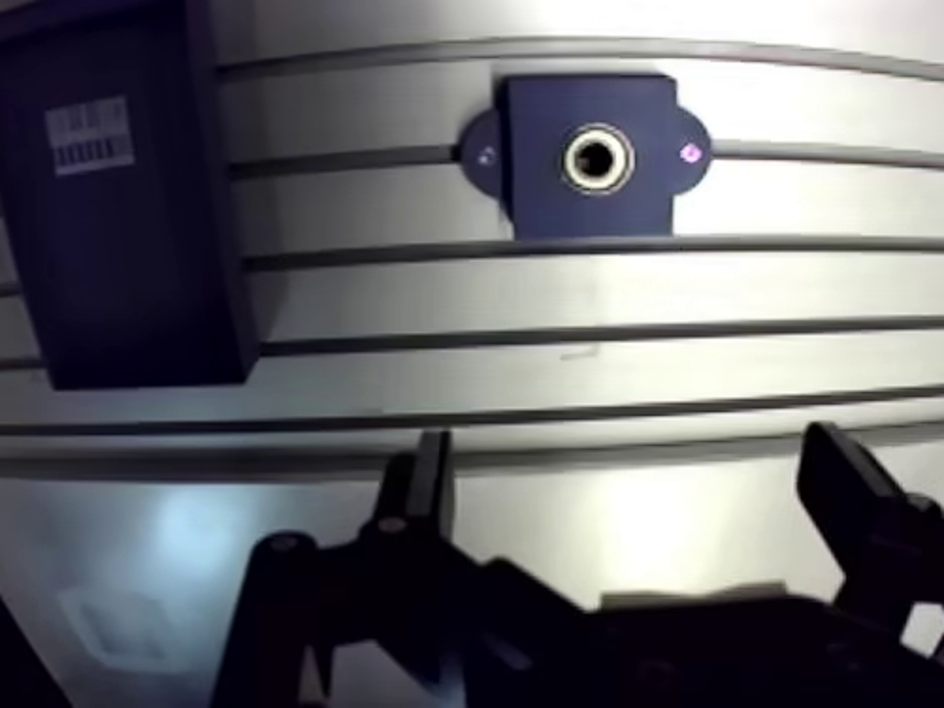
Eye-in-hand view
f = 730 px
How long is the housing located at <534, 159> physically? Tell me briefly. Approximately 119 millimetres.
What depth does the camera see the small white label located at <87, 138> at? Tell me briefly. 312 millimetres from the camera.
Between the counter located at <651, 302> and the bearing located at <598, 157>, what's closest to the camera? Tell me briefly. The bearing.
